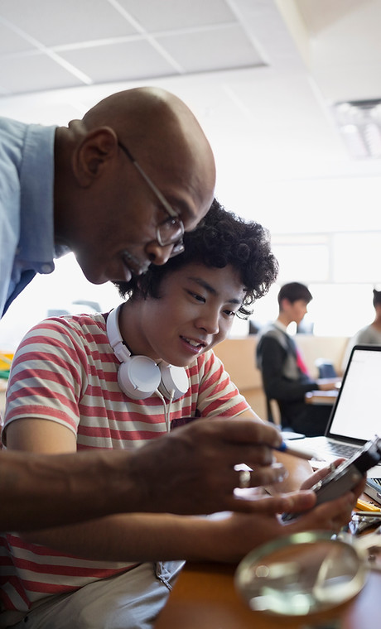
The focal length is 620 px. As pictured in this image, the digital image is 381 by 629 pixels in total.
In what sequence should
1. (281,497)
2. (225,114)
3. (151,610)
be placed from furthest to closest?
1. (225,114)
2. (151,610)
3. (281,497)

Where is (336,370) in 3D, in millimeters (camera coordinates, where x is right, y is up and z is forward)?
(1757, -672, 7441)

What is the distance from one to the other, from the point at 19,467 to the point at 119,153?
0.56 meters

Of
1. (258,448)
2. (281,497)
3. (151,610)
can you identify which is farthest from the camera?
(151,610)

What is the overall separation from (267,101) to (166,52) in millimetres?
1181

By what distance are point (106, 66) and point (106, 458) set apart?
13.8 ft

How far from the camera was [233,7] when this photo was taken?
352cm

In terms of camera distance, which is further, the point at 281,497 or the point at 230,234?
the point at 230,234

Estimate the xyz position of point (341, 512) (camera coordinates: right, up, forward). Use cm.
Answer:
(20, -26, 80)

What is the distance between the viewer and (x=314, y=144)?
6.12 meters

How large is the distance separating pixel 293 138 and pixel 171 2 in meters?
2.67

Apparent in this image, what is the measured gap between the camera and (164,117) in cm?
103

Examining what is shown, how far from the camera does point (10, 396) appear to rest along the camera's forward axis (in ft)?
3.38

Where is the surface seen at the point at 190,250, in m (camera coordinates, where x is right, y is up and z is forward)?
(0.00, 0.14, 1.32)

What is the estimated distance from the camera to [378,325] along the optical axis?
13.7 feet

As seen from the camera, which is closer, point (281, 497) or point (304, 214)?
point (281, 497)

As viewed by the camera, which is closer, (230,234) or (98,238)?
(98,238)

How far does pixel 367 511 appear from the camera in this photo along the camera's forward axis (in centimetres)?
106

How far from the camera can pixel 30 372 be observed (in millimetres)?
1052

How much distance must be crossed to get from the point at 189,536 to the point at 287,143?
5.70 metres

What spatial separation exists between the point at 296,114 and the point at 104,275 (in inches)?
182

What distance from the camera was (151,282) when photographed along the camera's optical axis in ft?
4.35

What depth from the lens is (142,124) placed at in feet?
3.37
